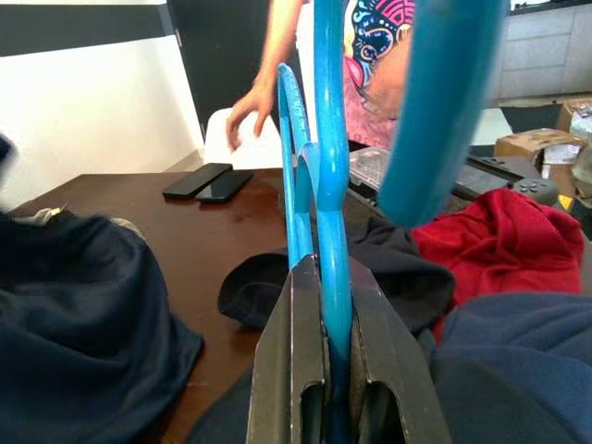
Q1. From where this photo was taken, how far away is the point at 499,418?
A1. The point at 499,418 sits about 16.9 centimeters away.

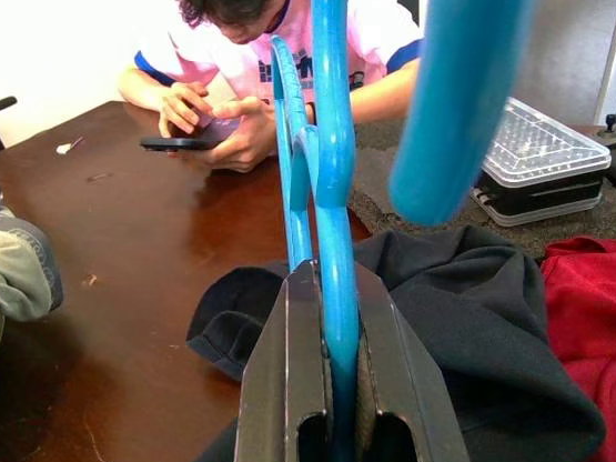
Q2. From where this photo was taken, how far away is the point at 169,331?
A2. The point at 169,331 sits about 33.7 centimeters away.

